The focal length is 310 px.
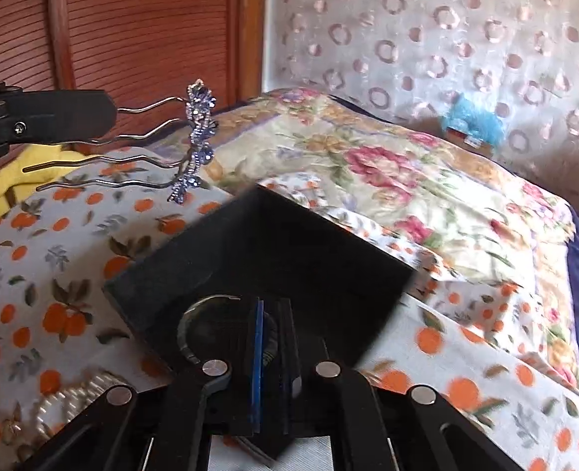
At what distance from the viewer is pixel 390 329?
20.0 cm

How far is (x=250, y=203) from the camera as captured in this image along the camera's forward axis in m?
0.21

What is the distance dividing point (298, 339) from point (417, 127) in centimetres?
198.4

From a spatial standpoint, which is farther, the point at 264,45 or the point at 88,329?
the point at 264,45

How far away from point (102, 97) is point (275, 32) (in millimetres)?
2245

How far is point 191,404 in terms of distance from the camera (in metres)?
0.06

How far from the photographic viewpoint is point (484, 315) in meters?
0.46

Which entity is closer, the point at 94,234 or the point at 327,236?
the point at 327,236

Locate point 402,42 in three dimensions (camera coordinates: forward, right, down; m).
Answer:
(1.483, 0.695, -1.144)

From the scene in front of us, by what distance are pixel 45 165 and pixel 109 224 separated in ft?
1.33

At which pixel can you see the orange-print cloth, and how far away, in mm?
(23, 295), 186 mm

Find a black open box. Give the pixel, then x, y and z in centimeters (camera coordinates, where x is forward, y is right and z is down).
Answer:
(271, 256), at (22.5, -1.3, 1.5)

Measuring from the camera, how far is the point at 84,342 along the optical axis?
0.17 m

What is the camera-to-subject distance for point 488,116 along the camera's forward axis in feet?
4.67

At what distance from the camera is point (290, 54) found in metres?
1.91

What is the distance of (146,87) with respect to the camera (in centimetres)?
84.0

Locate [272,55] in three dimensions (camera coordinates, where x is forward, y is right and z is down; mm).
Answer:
(1975, -108, -1324)

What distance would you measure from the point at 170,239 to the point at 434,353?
0.620ft

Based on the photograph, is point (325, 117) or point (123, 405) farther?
point (325, 117)

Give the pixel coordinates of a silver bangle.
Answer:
(192, 325)
